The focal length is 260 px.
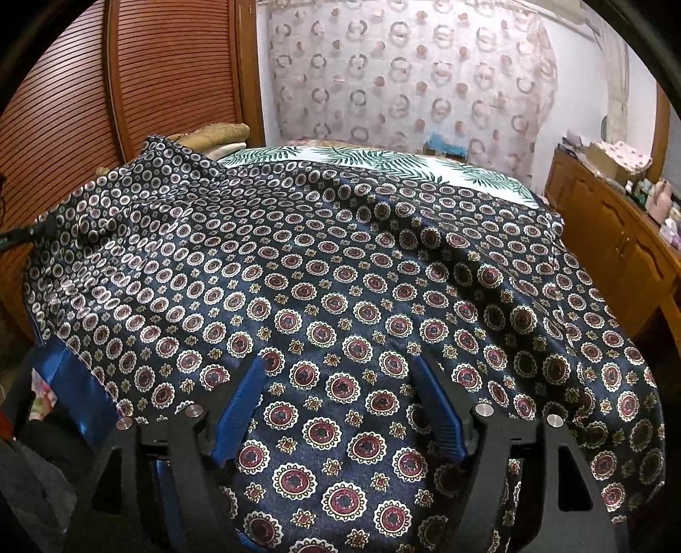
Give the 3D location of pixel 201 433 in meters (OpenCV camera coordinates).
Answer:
(-0.043, 0.044, 0.065)

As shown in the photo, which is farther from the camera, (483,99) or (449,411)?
(483,99)

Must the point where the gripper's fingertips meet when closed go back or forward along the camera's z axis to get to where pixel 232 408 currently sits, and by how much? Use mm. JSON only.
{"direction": "back", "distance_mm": 51}

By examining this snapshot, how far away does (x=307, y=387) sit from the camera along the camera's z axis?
11.8cm

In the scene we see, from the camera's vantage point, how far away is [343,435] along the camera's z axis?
101 mm

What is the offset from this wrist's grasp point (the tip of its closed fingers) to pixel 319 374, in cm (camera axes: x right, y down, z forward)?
(-1.1, 0.4, -0.6)

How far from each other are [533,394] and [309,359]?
122 millimetres

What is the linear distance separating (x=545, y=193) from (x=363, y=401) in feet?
7.579

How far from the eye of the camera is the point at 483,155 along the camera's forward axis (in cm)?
159.0

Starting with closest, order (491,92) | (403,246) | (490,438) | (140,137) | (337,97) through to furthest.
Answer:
(490,438), (403,246), (140,137), (491,92), (337,97)

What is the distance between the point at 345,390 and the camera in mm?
118

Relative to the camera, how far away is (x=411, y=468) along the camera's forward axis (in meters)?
0.089

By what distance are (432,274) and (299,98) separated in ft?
7.466

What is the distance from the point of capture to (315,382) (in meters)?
0.120

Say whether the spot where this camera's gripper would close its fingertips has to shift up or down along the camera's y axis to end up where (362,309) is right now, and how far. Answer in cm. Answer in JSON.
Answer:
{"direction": "up", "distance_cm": 2.5}

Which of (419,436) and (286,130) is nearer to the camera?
(419,436)

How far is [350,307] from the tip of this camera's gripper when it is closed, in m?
0.036

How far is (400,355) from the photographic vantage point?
0.426ft

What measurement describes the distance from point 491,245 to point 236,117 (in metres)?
1.404

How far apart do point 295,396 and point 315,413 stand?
0.013 metres

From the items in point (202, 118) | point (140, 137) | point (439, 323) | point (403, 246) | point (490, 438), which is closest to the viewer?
point (490, 438)

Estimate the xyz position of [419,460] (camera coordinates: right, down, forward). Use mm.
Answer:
(33, 71, 92)

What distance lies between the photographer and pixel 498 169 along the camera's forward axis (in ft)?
5.277

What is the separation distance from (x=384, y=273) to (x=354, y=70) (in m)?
2.106

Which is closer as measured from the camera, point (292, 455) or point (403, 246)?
point (292, 455)

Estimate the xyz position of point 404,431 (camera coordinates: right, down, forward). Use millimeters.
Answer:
(28, 61, 102)

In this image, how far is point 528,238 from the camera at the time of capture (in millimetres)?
173
